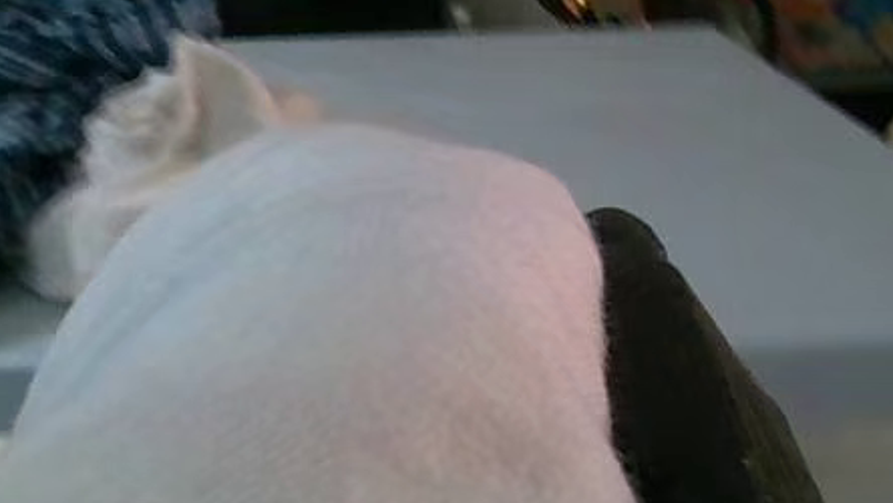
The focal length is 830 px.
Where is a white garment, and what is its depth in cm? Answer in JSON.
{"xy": [318, 403], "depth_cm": 7.7}
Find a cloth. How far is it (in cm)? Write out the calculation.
Location: (161, 125)
Endpoints: (28, 240), (252, 73)
Span in the image = √((252 − 28)² + (240 − 73)²) = 279 px
True span ≈ 15.1 cm
Distance = focal length × true span ÷ span in the image = 830 × 15.1 ÷ 279 = 44.9 cm
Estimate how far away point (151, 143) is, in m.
0.468
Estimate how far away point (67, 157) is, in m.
0.488
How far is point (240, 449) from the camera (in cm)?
7.4
